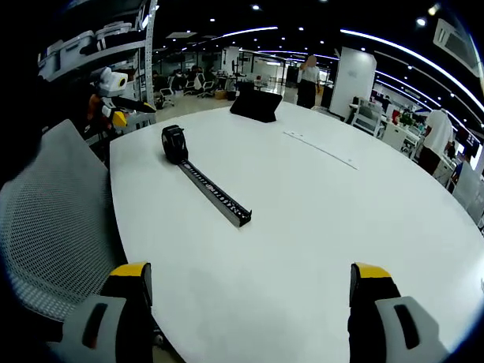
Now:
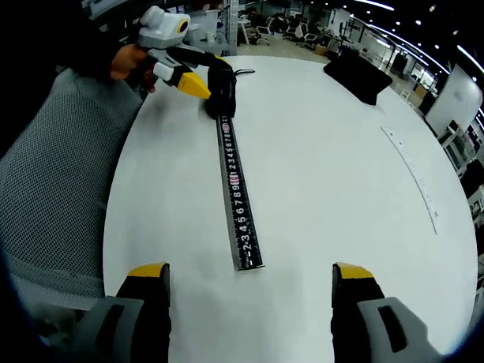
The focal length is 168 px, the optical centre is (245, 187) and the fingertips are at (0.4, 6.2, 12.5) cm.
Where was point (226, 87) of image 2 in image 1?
[178, 140]
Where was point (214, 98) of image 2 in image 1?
[169, 151]
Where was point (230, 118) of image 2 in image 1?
[187, 161]
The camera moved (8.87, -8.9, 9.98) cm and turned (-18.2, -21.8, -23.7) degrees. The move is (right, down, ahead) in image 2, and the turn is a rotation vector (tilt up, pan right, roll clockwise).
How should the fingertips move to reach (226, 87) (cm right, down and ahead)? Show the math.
In image 1: (178, 140)
Lens distortion: significant, but it mostly cancels in the depth
Without the rotation = (178, 140) rotated by (18.2, 21.8, 23.7) degrees = (277, 67)
Parallax in x = 277 - 226 = 51 px
Pixels from centre = 277 - 245 = 32 px
Depth = (focal length · move right - pixels from centre · move ahead) / parallax = (168 · 8.87 - 32 · 9.98) / 51 = (1490.16 - 319.36) / 51 = 1170.8 / 51 = 23.0 cm
Right of the camera ≈ -3.1 cm
Down from the camera ≈ -15.9 cm
Offset = (right, down, depth) - fingertips = (-3.1, -15.9, 23.0) - (0.4, 6.2, 12.5) = (-3.5, -22.1, 10.5) cm
Between the fingers? no
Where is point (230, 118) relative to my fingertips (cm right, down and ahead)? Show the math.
In image 1: (187, 161)
Lens distortion: small
Without the rotation = (187, 161) rotated by (18.2, 21.8, 23.7) degrees = (277, 95)
Parallax in x = 277 - 230 = 47 px
Pixels from centre = 277 - 245 = 32 px
Depth = (focal length · move right - pixels from centre · move ahead) / parallax = (168 · 8.87 - 32 · 9.98) / 47 = (1490.16 - 319.36) / 47 = 1170.8 / 47 = 24.9 cm
Right of the camera ≈ -2.5 cm
Down from the camera ≈ -10.9 cm
Offset = (right, down, depth) - fingertips = (-2.5, -10.9, 24.9) - (0.4, 6.2, 12.5) = (-2.9, -17.1, 12.4) cm
Between the fingers? no
